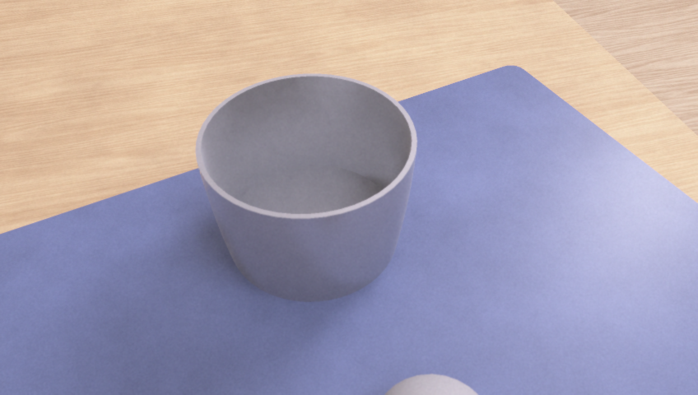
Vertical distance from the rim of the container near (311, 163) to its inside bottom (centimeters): 5.2
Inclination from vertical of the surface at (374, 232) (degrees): 3
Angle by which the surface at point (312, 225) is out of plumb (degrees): 1
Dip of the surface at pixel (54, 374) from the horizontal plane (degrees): 0
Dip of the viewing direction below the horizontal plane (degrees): 46
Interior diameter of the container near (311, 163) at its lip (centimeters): 8.5
